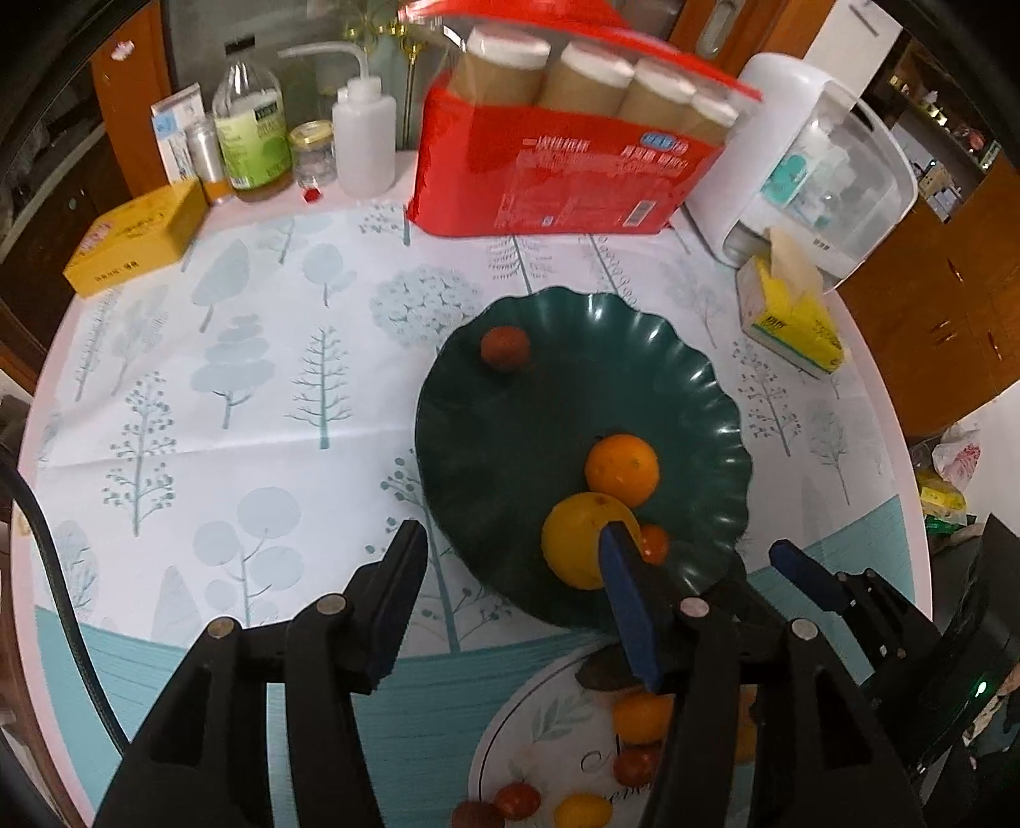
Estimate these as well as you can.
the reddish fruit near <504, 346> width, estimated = 1.3 in.
